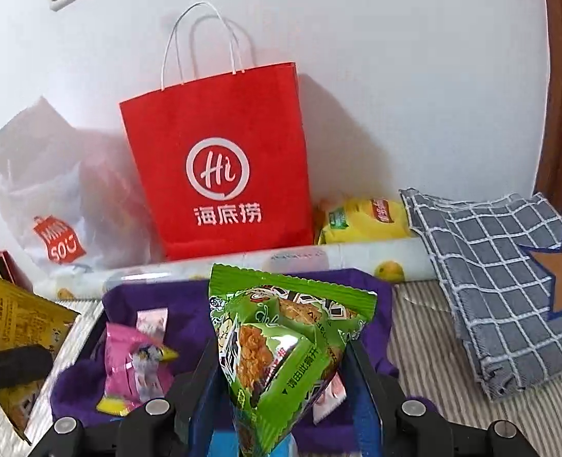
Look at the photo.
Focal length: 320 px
Input: Could you work out the distance between the yellow packet located at [362, 219] and the point at [433, 238] in centimeters? Reply in plain English.
Output: I get 12.7 cm.
Input: Could you work out the distance between the green triangle-shaped snack bag located at [279, 353] and the point at [97, 132] in centimeters? Reply in plain English.
Output: I get 53.5 cm.
Input: Could you work out the distance between the point at [90, 208] and the point at [201, 81] in centimeters? Reply in plain English.
Output: I get 23.4 cm.
Input: Could you work out the distance between the point at [353, 367] and the point at [342, 10] in centimeters? Reply in plain English.
Output: I get 45.0 cm.
Input: Of the yellow packet located at [362, 219] and the point at [201, 81], which one is farther from the camera? Reply in plain English.
Output: The yellow packet located at [362, 219] is further.
Input: What's farther from the viewpoint: the point at [342, 10] or the green triangle-shaped snack bag located at [279, 353]? Reply in plain English.
Output: Looks like the point at [342, 10].
Input: Find the depth of the point at [90, 208]. I need it in centimeters. Reply in plain English.
Output: 39.8 cm from the camera.
Input: Is the point at [97, 132] less than 75 cm away from where the picture was taken?
Output: Yes.
